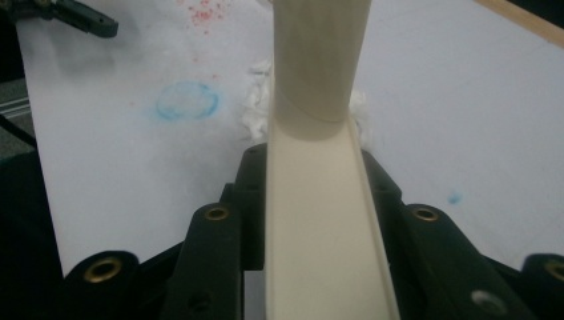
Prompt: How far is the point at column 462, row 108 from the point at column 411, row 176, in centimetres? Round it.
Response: 10 cm

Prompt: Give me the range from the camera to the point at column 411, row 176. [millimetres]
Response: 204 mm

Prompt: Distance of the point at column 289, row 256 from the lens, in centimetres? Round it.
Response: 7 cm

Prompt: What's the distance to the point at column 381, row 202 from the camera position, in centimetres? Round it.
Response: 8 cm

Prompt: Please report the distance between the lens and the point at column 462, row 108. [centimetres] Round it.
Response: 25 cm

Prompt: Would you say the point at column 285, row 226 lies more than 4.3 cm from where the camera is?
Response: yes

